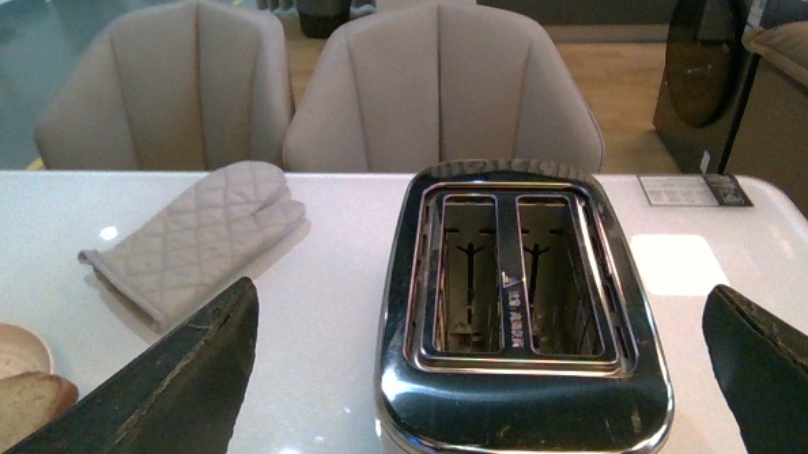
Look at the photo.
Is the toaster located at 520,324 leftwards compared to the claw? nope
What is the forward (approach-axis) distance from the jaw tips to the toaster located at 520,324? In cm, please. about 14.1 cm
